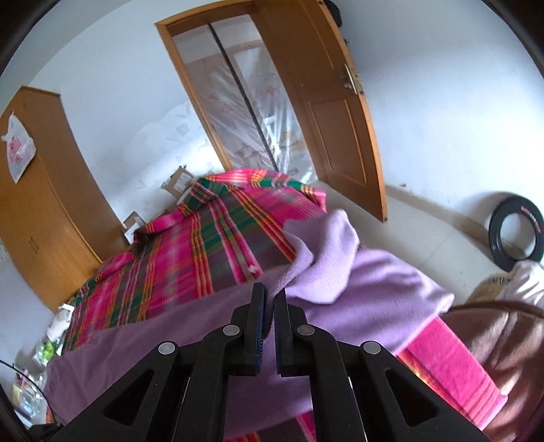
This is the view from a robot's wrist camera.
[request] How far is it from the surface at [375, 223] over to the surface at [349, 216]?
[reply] roughly 0.22 metres
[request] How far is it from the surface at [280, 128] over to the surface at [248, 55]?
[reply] roughly 0.81 metres
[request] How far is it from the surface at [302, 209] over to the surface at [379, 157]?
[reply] roughly 0.94 metres
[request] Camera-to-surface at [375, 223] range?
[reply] roughly 1.27 metres
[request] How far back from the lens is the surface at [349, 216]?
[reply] roughly 1.44 metres
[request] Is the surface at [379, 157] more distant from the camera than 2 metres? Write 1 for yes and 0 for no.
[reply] 0
